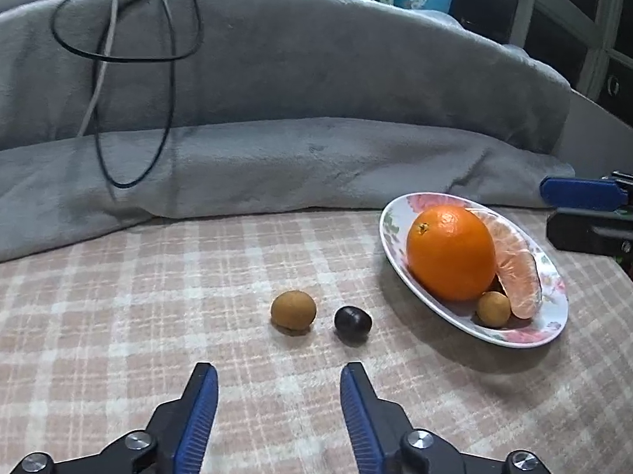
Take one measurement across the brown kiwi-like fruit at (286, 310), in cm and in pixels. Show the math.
True size ~ 2.9 cm
Endpoints: (270, 307), (316, 317)
Apparent size = sqrt((316 - 270)**2 + (317 - 307)**2) = 47 px
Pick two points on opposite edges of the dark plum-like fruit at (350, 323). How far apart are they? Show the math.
True size ~ 2.4 cm
Endpoints: (334, 318), (370, 329)
Apparent size = sqrt((370 - 334)**2 + (329 - 318)**2) = 38 px
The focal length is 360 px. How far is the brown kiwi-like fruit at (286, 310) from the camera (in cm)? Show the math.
Depth = focal length * true size / apparent size = 360 * 2.9 / 47 = 22.2 cm
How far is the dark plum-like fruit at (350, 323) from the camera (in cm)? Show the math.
Depth = focal length * true size / apparent size = 360 * 2.4 / 38 = 22.7 cm
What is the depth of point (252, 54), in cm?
26.3
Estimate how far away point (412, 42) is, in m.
0.281
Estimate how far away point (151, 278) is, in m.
0.245
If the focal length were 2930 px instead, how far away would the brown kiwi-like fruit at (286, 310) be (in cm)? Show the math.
Depth = focal length * true size / apparent size = 2930 * 2.9 / 47 = 180.8 cm
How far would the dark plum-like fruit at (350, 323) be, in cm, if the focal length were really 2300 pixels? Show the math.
Depth = focal length * true size / apparent size = 2300 * 2.4 / 38 = 145.3 cm
